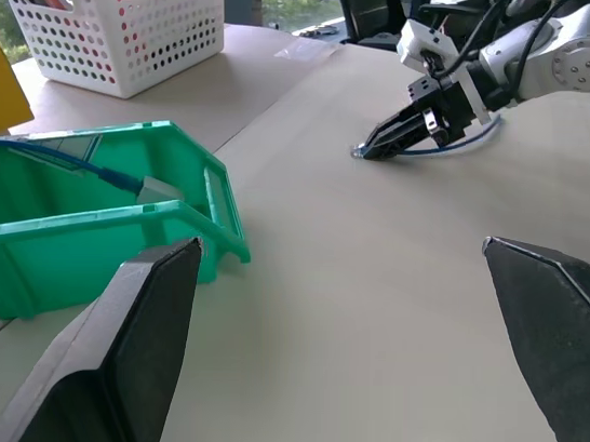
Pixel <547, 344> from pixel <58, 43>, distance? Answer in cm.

roughly 58.3 centimeters

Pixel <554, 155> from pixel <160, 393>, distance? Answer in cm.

roughly 47.5 centimeters

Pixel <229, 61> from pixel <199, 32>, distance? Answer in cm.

roughly 6.3 centimeters

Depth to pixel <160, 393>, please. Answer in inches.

The camera is 3.1 inches from pixel <160, 393>.

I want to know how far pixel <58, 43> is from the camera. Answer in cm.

I'd say 50.5 centimeters.

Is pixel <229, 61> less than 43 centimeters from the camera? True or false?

False

